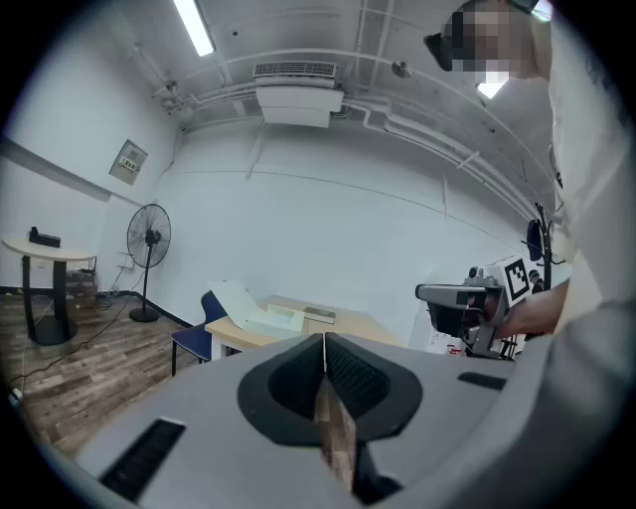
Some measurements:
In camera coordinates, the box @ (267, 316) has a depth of 2.7ft.
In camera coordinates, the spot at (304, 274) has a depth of 5.0ft.
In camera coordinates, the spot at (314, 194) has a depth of 5.3ft.
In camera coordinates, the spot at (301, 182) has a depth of 5.4ft.
